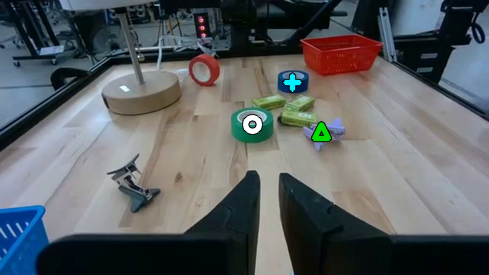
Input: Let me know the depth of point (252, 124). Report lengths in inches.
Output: Approximately 15.3 inches.
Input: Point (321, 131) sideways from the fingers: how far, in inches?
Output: 4.2 inches to the right to line up with point (321, 131).
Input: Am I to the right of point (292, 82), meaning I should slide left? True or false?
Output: false
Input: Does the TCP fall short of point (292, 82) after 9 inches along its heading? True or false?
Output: true
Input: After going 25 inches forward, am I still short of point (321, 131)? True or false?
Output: false
